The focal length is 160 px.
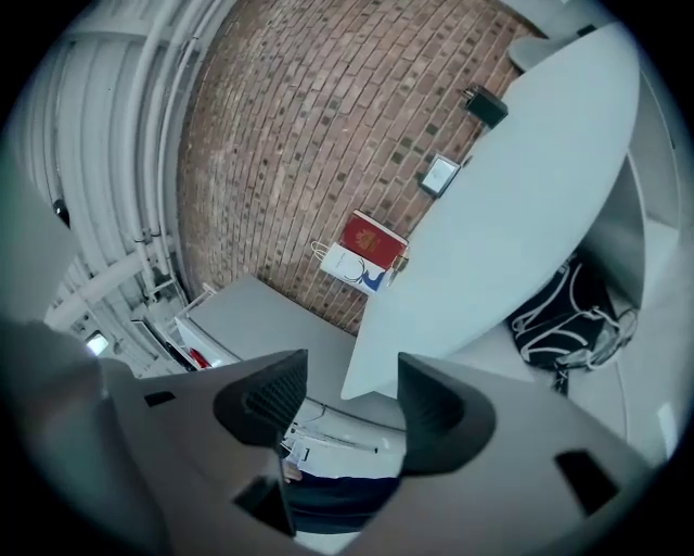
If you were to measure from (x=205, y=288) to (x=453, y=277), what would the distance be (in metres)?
1.83

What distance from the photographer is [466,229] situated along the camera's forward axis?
1.027 ft

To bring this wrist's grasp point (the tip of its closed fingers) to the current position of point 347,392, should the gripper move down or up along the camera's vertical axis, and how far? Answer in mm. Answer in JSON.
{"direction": "down", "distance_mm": 286}

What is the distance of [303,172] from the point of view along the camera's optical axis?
0.68 meters

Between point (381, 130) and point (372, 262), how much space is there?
1.850ft

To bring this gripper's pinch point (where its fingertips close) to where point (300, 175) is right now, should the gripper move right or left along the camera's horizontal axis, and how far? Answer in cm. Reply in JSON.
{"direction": "left", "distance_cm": 21.7}

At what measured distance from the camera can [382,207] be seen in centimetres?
68.4

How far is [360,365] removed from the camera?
45.5cm

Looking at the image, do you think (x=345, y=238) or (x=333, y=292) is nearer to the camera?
(x=345, y=238)

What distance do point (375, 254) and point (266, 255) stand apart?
71.1 cm

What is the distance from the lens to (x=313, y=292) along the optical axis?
104.2 cm

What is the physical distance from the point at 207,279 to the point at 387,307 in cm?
177.3

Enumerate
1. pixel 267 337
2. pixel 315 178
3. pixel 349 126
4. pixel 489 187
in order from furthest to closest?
pixel 267 337
pixel 315 178
pixel 349 126
pixel 489 187

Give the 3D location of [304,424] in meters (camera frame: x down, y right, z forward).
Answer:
(0.915, -0.271, 0.787)

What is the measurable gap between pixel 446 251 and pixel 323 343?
81.7cm

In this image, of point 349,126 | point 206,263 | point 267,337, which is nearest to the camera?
point 349,126

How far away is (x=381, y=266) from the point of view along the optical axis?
0.74 m

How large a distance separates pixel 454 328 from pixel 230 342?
870 millimetres

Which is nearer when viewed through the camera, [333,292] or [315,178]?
[315,178]

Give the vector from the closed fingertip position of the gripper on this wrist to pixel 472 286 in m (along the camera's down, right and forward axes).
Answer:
(-0.036, 0.211, 0.125)

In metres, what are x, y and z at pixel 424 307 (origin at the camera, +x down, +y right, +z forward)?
(0.070, 0.165, 0.331)

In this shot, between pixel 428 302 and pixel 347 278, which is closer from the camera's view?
pixel 428 302

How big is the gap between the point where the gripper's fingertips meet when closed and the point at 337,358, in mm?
883

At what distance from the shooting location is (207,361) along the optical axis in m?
0.67

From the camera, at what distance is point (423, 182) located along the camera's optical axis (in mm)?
569

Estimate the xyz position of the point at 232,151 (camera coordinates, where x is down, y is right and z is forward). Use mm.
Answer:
(-707, -657, 683)

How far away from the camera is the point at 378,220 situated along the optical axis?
2.351ft
